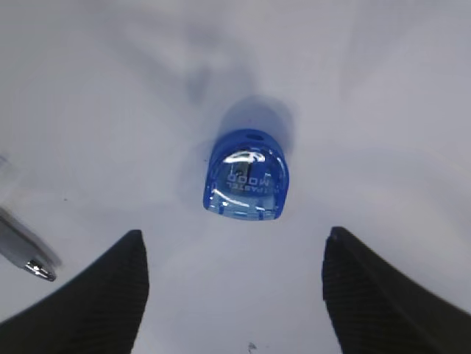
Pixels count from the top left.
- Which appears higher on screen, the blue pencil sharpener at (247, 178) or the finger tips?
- The blue pencil sharpener at (247, 178).
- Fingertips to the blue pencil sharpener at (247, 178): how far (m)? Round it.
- Roughly 0.04m.
